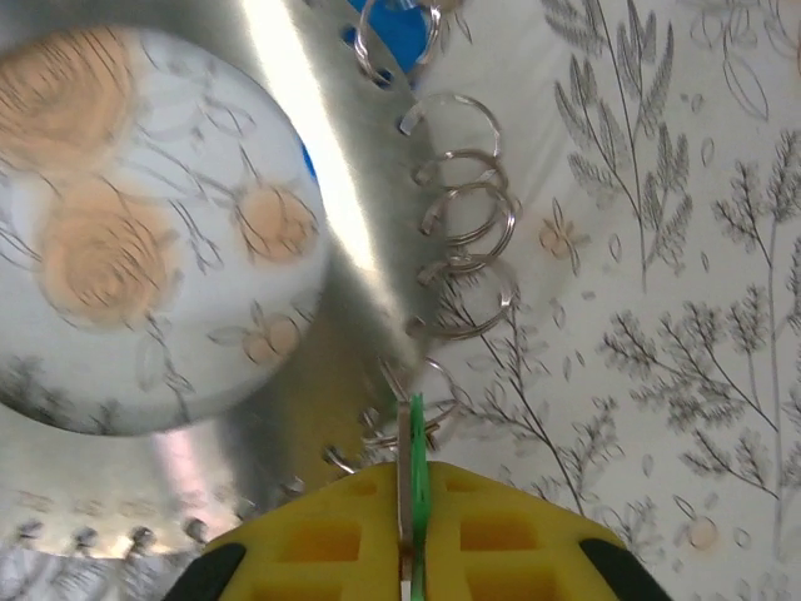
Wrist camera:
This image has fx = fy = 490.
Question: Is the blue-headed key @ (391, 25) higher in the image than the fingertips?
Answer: Yes.

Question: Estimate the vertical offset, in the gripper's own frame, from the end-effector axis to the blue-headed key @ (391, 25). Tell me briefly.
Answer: You'd move 0.082 m up.

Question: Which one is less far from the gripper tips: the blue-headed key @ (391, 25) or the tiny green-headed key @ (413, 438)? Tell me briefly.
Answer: Should be the tiny green-headed key.

